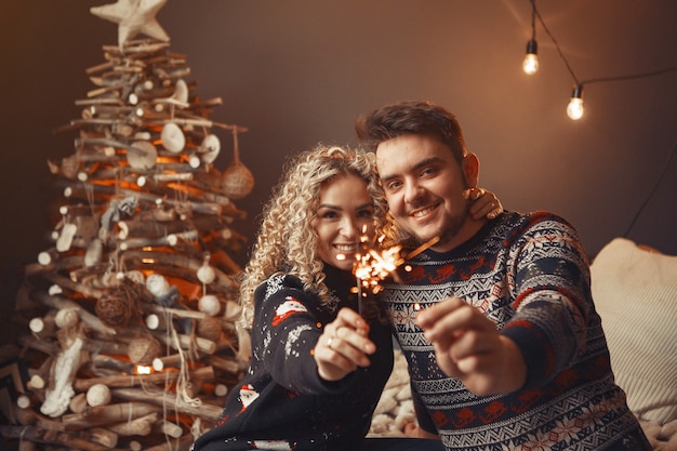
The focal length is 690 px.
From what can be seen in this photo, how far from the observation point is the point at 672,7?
124 inches

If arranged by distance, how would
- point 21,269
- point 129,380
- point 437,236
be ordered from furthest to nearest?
point 21,269
point 129,380
point 437,236

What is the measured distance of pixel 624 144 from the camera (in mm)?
3246

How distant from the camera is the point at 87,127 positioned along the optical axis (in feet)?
10.4

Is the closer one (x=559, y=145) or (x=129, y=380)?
(x=129, y=380)

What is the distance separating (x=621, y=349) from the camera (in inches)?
89.0

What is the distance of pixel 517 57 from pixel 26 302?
2462 millimetres

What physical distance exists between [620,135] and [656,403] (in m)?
1.52

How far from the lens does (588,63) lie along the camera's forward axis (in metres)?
3.23

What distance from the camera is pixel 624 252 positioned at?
253 centimetres

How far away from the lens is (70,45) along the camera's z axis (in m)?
3.34

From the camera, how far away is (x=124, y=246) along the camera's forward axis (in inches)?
102

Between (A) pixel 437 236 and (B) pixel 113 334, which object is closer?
(A) pixel 437 236

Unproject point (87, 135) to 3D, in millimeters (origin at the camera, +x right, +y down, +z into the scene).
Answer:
(-1021, -365, 2793)

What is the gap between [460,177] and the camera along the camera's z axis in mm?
1549

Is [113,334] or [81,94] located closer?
[113,334]

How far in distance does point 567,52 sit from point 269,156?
151 centimetres

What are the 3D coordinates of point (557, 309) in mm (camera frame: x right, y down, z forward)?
(334, 129, 1048)

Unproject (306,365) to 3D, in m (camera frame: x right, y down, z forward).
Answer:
(-0.05, 0.23, 1.13)

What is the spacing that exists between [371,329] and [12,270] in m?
2.23

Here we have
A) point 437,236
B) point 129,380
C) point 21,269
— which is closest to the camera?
point 437,236

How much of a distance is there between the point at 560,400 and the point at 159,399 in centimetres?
171

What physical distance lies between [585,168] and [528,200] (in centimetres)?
31
